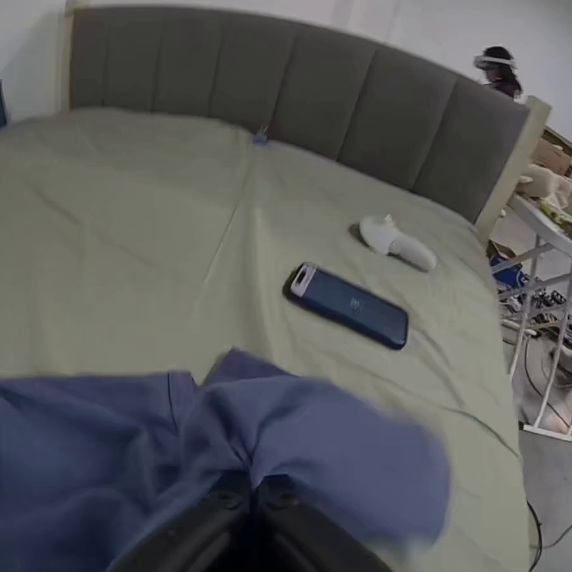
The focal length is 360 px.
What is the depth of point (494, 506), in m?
0.253
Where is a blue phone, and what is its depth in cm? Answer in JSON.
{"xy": [324, 294], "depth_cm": 40.5}
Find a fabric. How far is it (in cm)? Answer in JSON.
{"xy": [23, 484], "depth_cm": 18.6}
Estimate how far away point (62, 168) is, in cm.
50.5
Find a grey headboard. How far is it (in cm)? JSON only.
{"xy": [392, 114], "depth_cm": 59.5}
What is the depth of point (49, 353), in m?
0.267
